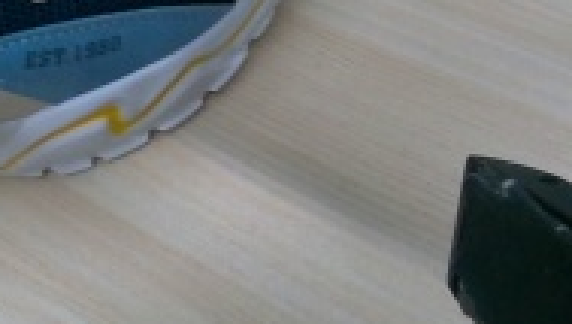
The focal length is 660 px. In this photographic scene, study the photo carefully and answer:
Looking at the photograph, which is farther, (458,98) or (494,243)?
(458,98)

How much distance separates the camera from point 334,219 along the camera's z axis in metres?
0.18

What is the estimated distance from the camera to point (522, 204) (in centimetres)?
8.8

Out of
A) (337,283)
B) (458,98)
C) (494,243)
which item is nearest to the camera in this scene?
(494,243)

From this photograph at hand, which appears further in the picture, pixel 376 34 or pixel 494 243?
pixel 376 34

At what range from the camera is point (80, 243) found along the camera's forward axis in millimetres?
175

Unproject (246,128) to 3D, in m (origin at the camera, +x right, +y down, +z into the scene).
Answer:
(-0.012, -0.010, 0.189)

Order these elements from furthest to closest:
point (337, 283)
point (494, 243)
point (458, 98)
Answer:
1. point (458, 98)
2. point (337, 283)
3. point (494, 243)

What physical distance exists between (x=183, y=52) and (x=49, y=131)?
0.04m

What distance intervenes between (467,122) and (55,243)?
4.58 inches

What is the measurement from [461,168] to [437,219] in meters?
0.02

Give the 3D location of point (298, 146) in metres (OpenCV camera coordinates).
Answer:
(0.003, -0.004, 0.187)

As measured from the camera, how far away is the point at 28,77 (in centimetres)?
14.9

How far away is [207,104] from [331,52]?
0.04 metres

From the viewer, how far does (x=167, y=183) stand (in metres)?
0.18

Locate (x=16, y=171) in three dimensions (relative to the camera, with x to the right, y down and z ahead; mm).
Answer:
(-76, 3, 176)

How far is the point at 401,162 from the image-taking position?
0.18m

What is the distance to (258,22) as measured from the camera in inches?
7.44

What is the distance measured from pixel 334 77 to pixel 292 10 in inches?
1.05

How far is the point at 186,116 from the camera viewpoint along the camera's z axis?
0.19m

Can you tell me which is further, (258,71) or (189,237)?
(258,71)

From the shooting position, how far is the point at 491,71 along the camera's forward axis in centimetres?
19.6

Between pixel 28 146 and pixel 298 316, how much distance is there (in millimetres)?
83
